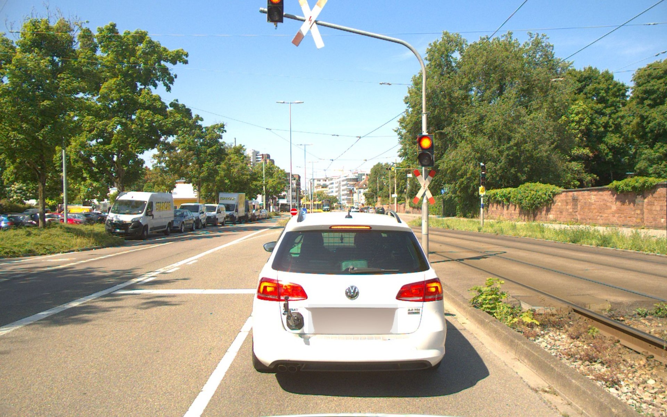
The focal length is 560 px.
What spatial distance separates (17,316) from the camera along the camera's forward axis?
25.9 ft

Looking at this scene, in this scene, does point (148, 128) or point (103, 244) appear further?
point (148, 128)

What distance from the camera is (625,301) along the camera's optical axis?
26.4 feet

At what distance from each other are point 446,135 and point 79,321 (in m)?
53.0

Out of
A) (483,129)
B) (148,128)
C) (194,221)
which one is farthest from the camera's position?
(483,129)

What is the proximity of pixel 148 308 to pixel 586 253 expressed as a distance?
12.1m

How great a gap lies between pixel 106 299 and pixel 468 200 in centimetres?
4817

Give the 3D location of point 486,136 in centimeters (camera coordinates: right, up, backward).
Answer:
(1410, 624, -5343)

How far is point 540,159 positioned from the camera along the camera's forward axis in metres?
52.5

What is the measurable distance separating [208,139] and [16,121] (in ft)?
109

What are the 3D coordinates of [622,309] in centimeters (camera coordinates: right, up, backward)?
(399, -140, -788)

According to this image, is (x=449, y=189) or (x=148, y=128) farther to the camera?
(x=449, y=189)

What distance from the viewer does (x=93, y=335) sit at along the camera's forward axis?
6694 millimetres

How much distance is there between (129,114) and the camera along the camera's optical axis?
34193mm

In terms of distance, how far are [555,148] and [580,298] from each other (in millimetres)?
54968

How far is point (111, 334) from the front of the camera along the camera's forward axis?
668cm

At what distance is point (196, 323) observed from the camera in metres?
7.44

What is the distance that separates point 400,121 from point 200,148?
20.8m

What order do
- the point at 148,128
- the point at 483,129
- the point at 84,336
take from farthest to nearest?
1. the point at 483,129
2. the point at 148,128
3. the point at 84,336

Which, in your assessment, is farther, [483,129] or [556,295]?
[483,129]

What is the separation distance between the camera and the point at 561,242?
20017 mm

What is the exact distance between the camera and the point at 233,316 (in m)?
7.84

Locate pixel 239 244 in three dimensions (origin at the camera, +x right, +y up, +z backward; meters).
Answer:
(-4.08, -1.53, -23.08)
